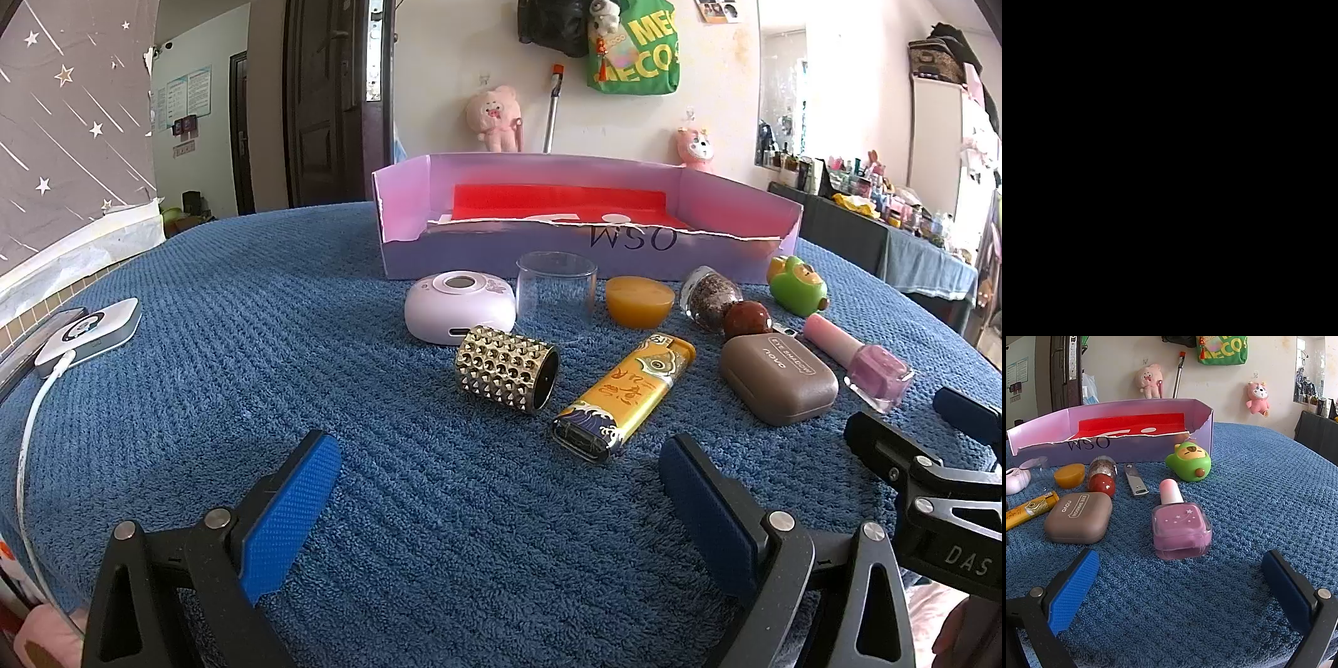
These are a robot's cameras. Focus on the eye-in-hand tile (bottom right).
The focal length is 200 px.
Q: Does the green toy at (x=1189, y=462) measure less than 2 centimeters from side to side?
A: Nope.
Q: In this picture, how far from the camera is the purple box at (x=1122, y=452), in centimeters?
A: 23 centimeters.
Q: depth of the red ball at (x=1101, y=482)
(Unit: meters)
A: 0.16 meters.
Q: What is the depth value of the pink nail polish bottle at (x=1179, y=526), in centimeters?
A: 11 centimeters.
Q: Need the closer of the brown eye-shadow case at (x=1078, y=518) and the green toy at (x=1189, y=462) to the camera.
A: The brown eye-shadow case.
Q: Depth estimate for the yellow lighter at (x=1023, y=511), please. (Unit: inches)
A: 5 inches.
